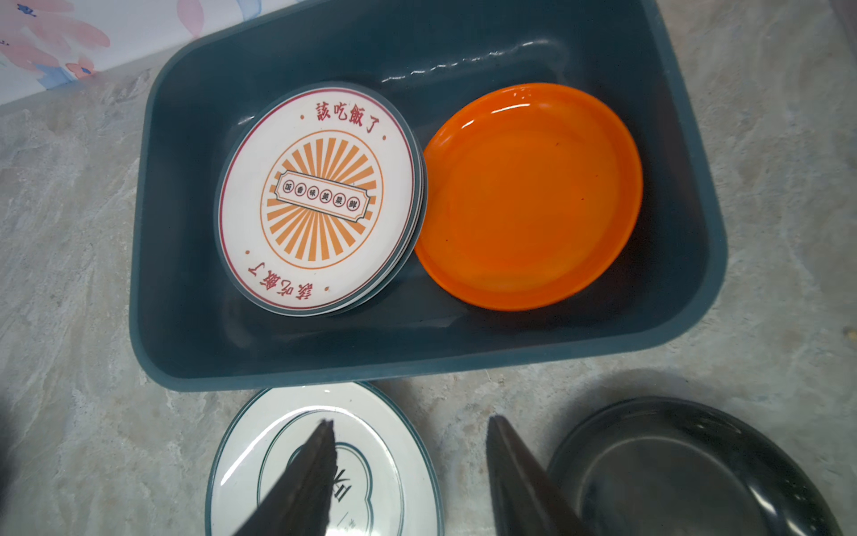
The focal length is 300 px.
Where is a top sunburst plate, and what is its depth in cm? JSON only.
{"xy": [322, 186], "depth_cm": 25.0}
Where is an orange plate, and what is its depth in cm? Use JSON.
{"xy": [534, 168], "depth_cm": 21.9}
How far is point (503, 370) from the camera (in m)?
0.22
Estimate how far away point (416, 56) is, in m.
0.26
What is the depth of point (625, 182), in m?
0.18
